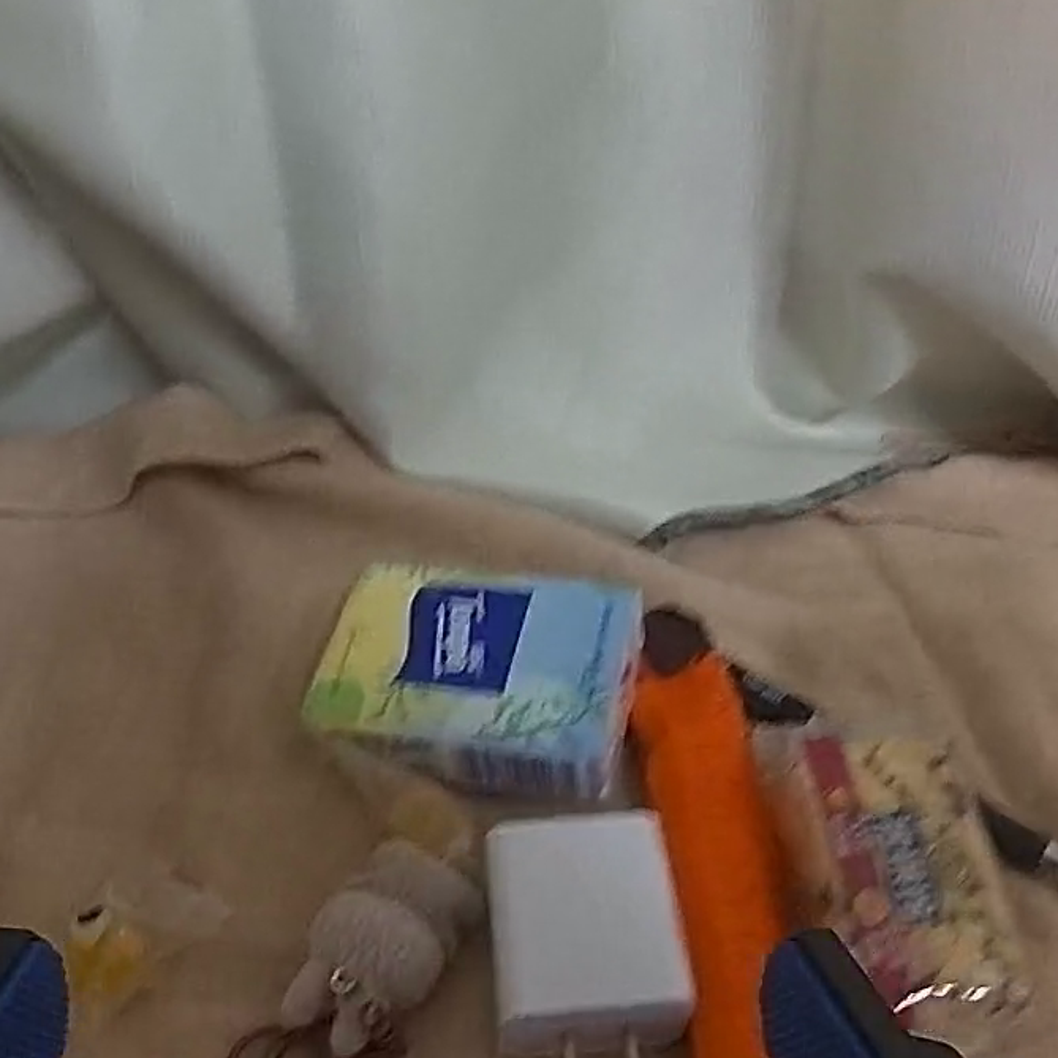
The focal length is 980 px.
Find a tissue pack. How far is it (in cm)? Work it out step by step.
Location: (481, 679)
Edges: (321, 657), (627, 703)
Apparent size = √((627 - 321)² + (703 - 657)²) = 309 px
Real size ≈ 7.3 cm
Distance from the camera = focal length × real size / apparent size = 980 × 7.3 / 309 = 23.2 cm
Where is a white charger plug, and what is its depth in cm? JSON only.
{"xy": [587, 932], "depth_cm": 18.4}
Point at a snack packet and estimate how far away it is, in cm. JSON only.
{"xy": [916, 884], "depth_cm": 17.0}
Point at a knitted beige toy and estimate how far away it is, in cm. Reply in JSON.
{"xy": [378, 940], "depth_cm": 18.8}
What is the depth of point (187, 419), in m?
0.298
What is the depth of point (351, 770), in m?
0.226
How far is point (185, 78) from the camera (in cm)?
21.5
